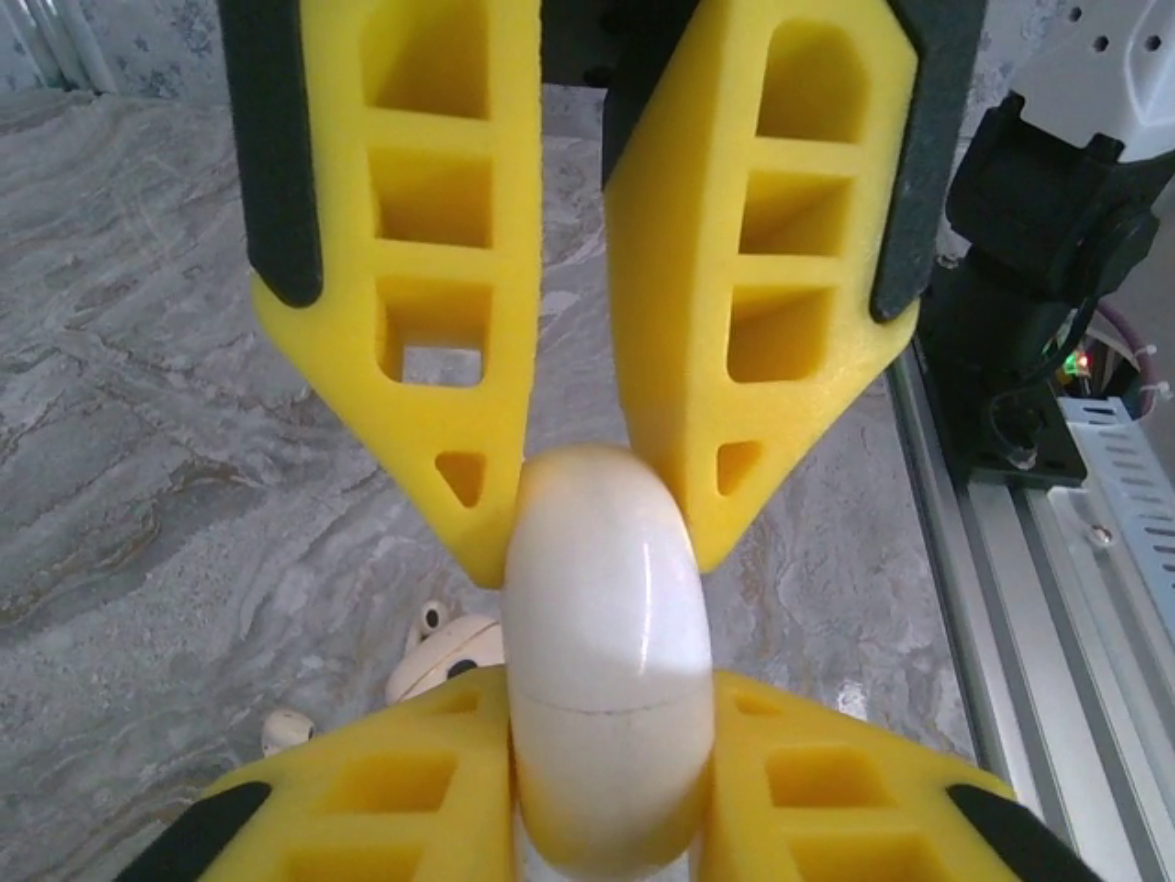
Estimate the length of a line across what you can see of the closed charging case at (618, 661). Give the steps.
Actual size ≈ 1.9 cm
Edge pixels: (508, 670), (711, 654)
Size in pixels = sqrt((711 - 508)^2 + (670 - 654)^2) = 204 px
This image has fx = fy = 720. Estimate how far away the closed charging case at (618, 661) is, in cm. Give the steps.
Distance from the camera = focal length * actual size / size in pixels = 720 * 1.9 / 204 = 6.7 cm
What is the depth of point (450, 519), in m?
0.072
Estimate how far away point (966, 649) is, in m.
0.313
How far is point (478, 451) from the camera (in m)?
0.070
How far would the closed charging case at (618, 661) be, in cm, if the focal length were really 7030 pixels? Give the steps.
Distance from the camera = focal length * actual size / size in pixels = 7030 * 1.9 / 204 = 65.5 cm
